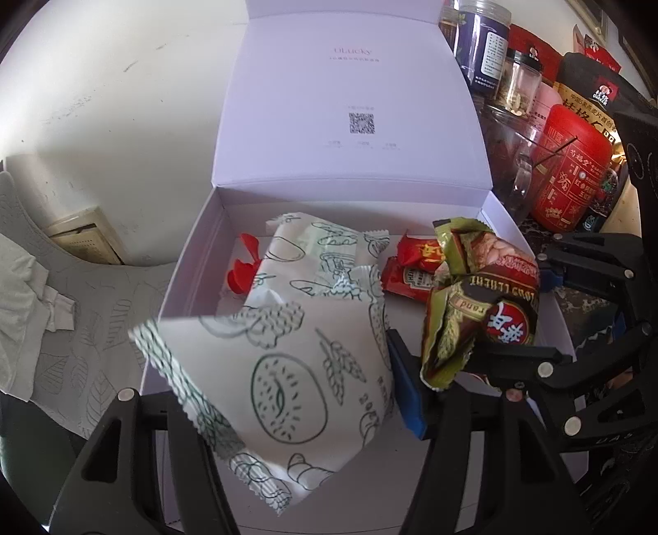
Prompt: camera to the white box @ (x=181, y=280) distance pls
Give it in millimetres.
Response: 123 millimeters

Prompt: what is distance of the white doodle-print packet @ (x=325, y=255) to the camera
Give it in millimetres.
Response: 144 millimeters

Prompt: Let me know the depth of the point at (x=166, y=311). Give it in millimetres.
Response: 107 millimeters

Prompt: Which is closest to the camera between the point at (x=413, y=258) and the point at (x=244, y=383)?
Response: the point at (x=244, y=383)

